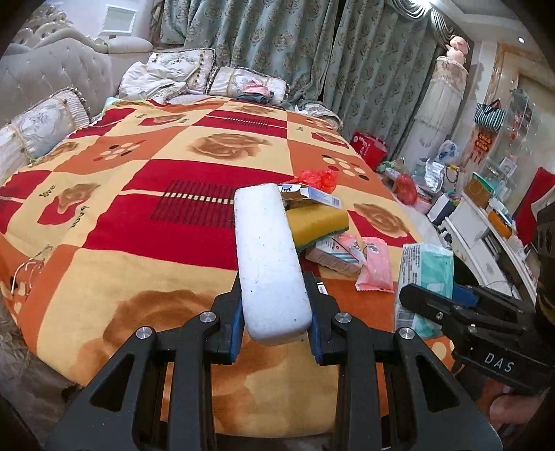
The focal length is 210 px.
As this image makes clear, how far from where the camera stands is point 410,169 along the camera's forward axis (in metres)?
2.028

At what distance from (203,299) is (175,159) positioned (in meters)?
0.319

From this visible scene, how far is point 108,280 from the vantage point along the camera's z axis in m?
0.179

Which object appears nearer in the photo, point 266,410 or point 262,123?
point 266,410

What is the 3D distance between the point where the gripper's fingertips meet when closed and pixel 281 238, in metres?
0.041

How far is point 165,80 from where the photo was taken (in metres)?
1.229

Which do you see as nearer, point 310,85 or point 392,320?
point 392,320

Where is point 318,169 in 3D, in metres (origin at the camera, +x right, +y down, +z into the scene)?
(0.109, -0.144, 0.514)

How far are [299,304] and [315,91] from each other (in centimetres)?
213.3

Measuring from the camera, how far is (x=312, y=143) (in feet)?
2.224

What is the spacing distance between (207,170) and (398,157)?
2.544 meters

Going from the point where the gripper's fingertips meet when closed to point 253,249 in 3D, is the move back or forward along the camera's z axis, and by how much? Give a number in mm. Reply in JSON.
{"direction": "back", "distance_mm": 31}

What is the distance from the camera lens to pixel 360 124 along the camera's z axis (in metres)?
2.106

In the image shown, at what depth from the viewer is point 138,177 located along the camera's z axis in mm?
326

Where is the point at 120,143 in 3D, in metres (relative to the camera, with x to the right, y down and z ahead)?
(-0.471, -0.253, 0.491)

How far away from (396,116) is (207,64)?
2131mm

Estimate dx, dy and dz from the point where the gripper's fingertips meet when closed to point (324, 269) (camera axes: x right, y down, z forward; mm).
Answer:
(67, 21, 145)

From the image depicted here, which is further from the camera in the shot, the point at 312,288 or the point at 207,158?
the point at 207,158

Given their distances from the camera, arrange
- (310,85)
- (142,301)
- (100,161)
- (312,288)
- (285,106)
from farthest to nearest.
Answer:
1. (310,85)
2. (285,106)
3. (100,161)
4. (142,301)
5. (312,288)

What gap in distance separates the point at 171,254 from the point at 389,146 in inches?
107.28

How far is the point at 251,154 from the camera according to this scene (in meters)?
0.491

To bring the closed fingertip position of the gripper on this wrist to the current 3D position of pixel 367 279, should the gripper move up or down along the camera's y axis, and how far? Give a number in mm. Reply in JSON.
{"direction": "down", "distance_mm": 32}

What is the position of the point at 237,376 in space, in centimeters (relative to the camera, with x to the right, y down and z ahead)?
(-3.3, 13.1, 15.2)

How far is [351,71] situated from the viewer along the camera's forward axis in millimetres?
1681

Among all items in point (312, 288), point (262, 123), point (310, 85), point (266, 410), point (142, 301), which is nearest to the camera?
point (312, 288)

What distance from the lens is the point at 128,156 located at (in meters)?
0.404

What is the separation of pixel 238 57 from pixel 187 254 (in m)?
1.989
